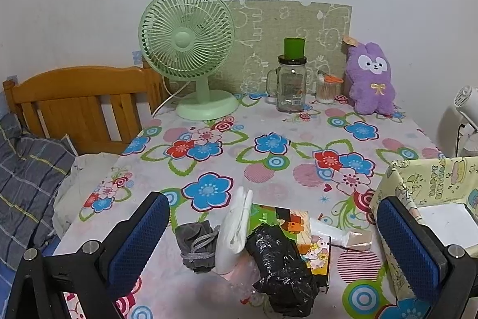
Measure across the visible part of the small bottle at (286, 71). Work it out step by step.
Physical span: about 18.7 cm
Endpoints: (285, 111), (288, 38)
Span in the image = sqrt((288 - 285)^2 + (111 - 38)^2) = 73 px
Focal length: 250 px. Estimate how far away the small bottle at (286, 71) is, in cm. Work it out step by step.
Depth = focal length * physical span / span in the image = 250 * 18.7 / 73 = 64.0 cm
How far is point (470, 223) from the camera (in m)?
0.278
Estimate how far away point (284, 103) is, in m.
0.637
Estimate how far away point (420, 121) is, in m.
0.825
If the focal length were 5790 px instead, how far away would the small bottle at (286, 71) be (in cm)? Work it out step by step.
Depth = focal length * physical span / span in the image = 5790 * 18.7 / 73 = 1483.2 cm
